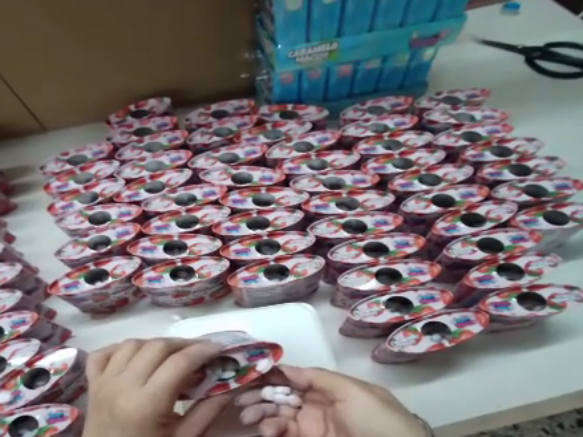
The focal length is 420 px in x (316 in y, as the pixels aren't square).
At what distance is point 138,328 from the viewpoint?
0.38 meters

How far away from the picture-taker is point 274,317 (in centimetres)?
36.6

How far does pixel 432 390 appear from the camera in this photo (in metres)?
0.35

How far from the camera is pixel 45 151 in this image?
592 mm

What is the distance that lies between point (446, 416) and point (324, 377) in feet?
0.55

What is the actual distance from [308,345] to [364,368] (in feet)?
0.21

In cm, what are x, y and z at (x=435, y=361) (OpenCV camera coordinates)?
(13.5, 17.8, 37.3)

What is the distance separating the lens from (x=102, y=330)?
1.259ft

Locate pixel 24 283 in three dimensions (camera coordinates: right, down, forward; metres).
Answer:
(-0.269, 0.085, 0.385)

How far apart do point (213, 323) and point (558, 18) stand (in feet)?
2.59

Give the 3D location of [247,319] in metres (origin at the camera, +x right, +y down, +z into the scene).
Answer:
(-0.040, 0.125, 0.367)

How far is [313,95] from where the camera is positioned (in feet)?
1.92

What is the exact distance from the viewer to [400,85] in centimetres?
61.6

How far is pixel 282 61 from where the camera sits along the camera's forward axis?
1.710ft

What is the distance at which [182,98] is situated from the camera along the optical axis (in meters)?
0.62
